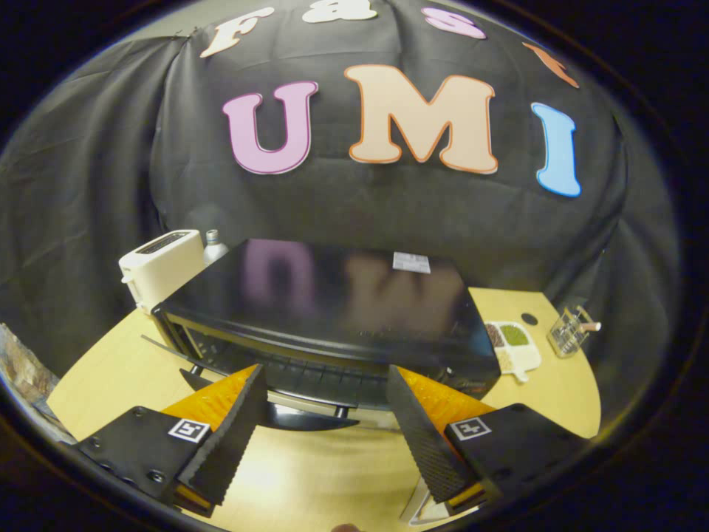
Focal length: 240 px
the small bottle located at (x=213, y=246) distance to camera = 41.5 cm
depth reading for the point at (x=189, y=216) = 68.6 cm
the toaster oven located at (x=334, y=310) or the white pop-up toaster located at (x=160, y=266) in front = the toaster oven
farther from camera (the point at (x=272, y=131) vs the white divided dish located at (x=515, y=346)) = the point at (x=272, y=131)
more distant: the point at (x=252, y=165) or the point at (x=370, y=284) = the point at (x=252, y=165)
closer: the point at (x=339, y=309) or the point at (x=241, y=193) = the point at (x=339, y=309)
